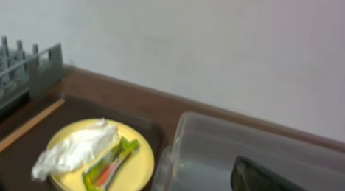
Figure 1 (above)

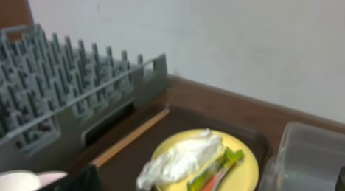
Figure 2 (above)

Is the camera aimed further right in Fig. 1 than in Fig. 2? Yes.
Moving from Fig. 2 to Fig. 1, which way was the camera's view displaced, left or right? Right.
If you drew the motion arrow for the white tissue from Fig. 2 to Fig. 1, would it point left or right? Left.
